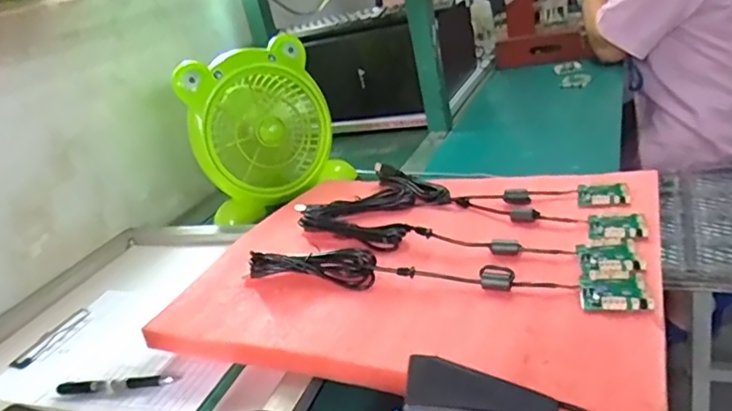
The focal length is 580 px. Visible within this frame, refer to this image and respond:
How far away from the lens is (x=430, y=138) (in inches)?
45.66

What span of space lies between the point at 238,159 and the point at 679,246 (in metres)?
0.787

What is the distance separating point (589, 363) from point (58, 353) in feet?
1.955

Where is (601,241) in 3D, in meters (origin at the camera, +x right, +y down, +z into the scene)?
(0.254, 0.039, 0.625)

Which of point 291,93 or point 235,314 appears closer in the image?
point 235,314

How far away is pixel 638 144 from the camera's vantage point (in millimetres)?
1495

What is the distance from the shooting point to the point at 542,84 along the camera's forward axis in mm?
1307

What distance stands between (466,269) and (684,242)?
2.050 ft

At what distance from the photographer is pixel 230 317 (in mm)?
596

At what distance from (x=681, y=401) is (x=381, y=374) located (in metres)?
1.200

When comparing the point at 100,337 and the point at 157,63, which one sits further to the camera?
the point at 157,63

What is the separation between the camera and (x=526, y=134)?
1.103m

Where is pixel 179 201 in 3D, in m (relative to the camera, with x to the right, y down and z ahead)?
(-0.374, -0.008, 1.157)

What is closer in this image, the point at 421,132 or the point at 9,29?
the point at 9,29

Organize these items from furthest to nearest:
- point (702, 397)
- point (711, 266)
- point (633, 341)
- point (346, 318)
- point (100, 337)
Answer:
point (702, 397) → point (711, 266) → point (100, 337) → point (346, 318) → point (633, 341)

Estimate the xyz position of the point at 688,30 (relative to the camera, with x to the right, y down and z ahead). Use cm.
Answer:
(72.5, -39.4, 129.8)

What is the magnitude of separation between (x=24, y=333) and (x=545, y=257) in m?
0.673

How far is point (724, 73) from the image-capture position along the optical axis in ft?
4.372

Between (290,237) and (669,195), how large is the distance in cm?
87.2

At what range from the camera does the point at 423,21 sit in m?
1.072

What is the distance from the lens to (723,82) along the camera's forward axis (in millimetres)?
1336

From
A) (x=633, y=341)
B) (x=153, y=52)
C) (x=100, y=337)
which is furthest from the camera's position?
(x=153, y=52)

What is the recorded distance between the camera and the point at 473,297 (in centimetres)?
57.6
